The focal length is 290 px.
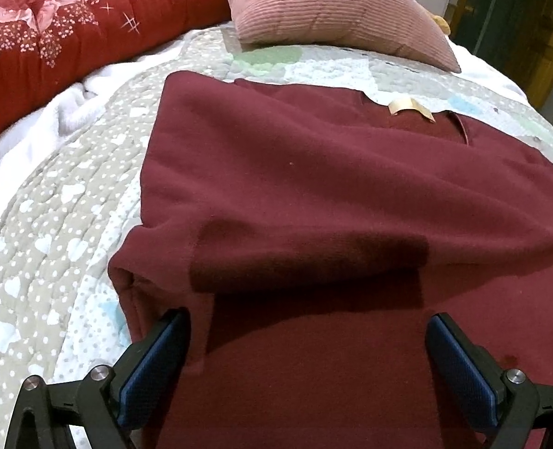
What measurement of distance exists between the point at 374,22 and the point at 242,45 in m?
0.196

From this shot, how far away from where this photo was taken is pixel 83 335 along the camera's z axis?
0.097m

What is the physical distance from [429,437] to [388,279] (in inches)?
2.61

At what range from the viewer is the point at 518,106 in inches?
14.73

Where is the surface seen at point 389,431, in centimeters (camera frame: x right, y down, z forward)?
(3.6, 7.0, 7.2)

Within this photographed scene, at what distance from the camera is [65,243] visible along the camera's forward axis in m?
0.125

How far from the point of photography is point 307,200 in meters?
0.124

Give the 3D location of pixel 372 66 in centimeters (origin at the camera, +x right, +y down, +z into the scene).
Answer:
(11.5, -20.2, 30.6)

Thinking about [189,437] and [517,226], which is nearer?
[189,437]

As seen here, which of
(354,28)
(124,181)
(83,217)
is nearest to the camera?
(83,217)

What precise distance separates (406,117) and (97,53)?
1.193ft

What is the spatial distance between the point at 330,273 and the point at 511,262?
103mm

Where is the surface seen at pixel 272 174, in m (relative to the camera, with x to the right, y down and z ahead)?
(-0.002, -0.023, 0.129)

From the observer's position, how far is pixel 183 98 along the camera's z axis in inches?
5.95

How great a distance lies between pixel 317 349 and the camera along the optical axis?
0.094 metres

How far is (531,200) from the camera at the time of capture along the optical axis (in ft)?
0.493

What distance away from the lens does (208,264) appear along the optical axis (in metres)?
0.096

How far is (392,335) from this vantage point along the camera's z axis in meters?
0.097

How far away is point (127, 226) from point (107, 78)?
9.99 inches

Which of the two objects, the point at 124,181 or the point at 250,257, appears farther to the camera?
the point at 124,181

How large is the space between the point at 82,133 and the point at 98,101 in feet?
0.202

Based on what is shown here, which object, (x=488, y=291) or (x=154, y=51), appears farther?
(x=154, y=51)

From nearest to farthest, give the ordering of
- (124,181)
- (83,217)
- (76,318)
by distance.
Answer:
(76,318), (83,217), (124,181)
